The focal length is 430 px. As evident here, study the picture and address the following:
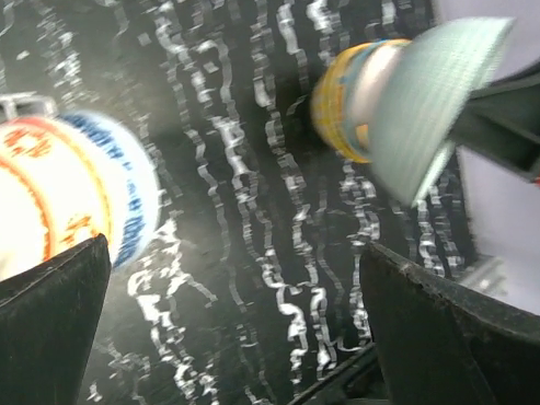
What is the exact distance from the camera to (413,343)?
0.351ft

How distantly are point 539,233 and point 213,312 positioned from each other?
0.550 meters

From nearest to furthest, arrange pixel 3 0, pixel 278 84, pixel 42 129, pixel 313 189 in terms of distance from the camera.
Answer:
pixel 42 129, pixel 3 0, pixel 278 84, pixel 313 189

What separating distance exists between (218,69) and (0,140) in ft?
0.798

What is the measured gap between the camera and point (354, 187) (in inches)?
21.24

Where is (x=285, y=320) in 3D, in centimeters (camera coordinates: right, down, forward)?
(1.6, 13.0, 48.1)

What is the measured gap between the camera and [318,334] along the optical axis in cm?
51.2

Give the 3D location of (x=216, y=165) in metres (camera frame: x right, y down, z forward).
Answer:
(-0.053, -0.036, 0.419)

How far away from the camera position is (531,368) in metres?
0.066

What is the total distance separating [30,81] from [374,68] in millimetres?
290

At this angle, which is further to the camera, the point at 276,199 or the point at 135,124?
the point at 276,199

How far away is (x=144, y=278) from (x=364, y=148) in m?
0.240

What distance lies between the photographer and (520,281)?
744mm

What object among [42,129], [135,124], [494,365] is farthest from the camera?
[135,124]

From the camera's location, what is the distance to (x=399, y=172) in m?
0.235

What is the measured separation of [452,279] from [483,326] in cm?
65.6

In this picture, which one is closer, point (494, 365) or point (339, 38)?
point (494, 365)

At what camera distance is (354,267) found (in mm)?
545

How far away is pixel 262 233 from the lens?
45.7 centimetres

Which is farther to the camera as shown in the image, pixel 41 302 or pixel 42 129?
pixel 42 129

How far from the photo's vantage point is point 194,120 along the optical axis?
40.2cm

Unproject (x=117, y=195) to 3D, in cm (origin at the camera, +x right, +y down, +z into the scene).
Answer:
(-8.8, -0.4, 24.3)

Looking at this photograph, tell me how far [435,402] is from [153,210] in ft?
0.705
